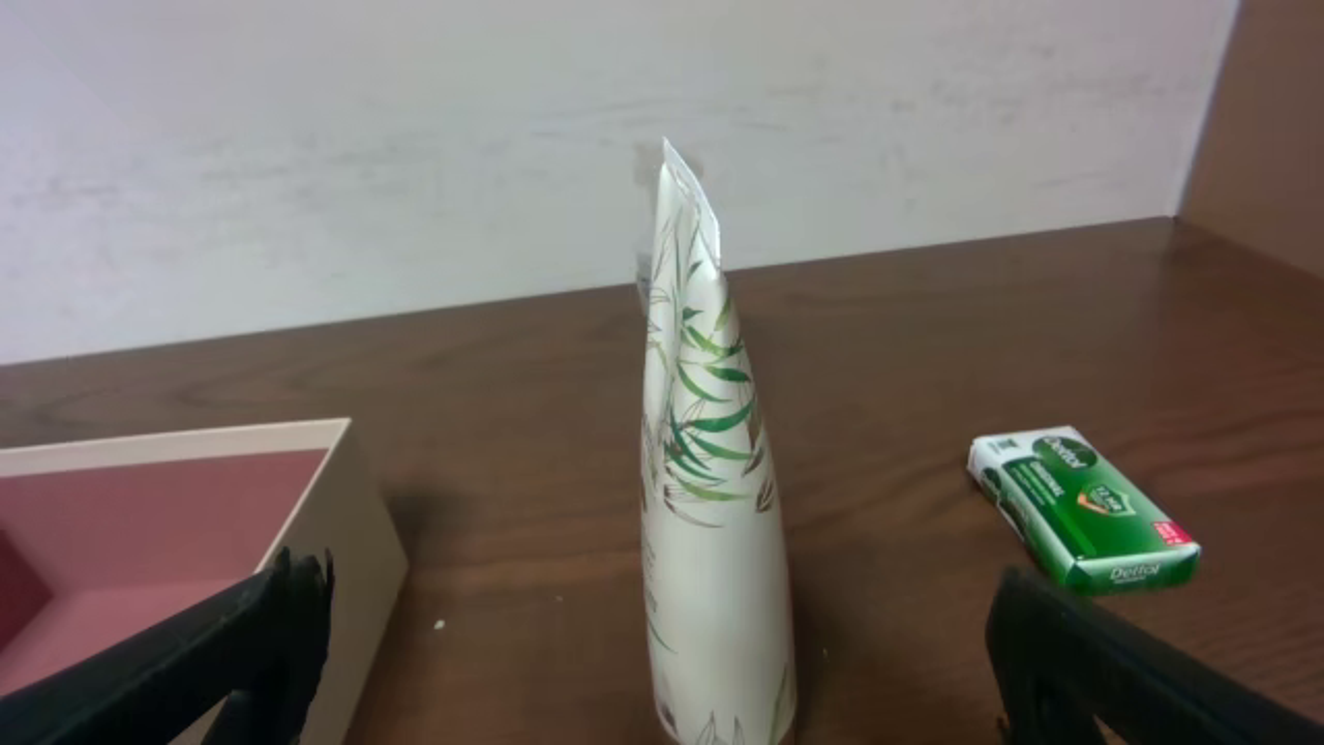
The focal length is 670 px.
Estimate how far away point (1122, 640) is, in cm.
7.1
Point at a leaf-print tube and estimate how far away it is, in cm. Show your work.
Pixel: (714, 547)
Opposite edges: (643, 449), (765, 440)
Size in the image = √((765 - 643)² + (449 - 440)²) = 122 px
True size ≈ 3.2 cm
Distance = focal length × true size / size in the image = 670 × 3.2 / 122 = 17.6 cm
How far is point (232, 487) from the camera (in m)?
0.298
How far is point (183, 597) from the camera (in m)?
0.329
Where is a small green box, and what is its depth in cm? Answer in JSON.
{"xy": [1109, 547], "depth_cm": 27.2}
